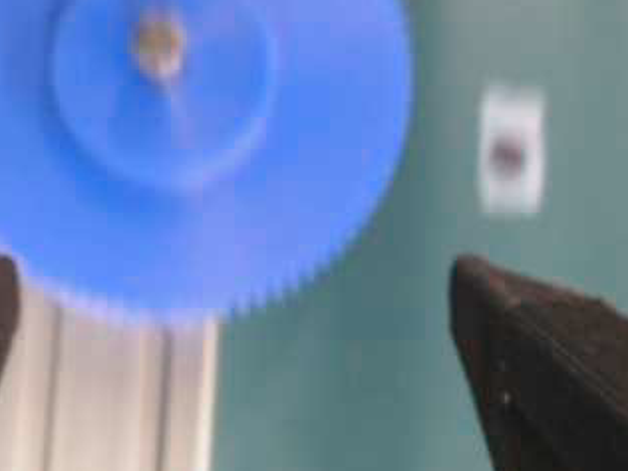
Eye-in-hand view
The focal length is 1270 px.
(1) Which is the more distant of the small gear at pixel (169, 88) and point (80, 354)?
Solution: point (80, 354)
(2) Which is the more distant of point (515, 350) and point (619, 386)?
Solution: point (515, 350)
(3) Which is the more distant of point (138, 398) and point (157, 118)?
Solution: point (138, 398)
